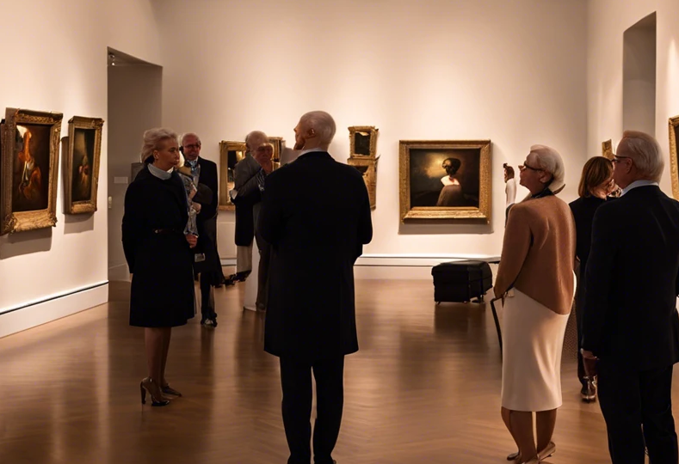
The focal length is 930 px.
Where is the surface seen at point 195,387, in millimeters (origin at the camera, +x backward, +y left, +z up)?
(-8960, 1365, -1485)

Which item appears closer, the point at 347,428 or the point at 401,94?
the point at 347,428

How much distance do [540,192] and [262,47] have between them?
14084mm

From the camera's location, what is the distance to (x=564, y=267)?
19.6ft

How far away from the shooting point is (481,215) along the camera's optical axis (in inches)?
744

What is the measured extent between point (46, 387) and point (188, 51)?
1160 cm

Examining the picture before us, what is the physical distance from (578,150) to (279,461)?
14.0m

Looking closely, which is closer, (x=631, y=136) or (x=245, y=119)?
(x=631, y=136)

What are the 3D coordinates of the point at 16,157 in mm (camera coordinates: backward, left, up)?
(-12468, 4279, 992)

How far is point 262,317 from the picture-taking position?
43.0ft

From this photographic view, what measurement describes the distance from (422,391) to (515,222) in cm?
344

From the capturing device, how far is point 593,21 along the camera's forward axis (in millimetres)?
18228

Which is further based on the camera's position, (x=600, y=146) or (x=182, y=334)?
(x=600, y=146)

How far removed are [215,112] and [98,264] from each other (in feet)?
16.7

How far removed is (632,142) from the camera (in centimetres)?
491

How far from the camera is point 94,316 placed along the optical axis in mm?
13917

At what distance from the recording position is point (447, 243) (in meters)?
19.1

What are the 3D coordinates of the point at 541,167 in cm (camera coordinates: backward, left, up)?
(-588, -129, 42)

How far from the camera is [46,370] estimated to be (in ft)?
32.4

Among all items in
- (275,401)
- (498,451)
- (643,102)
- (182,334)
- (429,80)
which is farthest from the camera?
(429,80)

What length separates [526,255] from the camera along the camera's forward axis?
588 cm

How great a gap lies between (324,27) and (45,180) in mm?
7752

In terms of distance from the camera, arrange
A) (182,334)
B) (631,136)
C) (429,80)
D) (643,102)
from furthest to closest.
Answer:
(429,80) → (643,102) → (182,334) → (631,136)
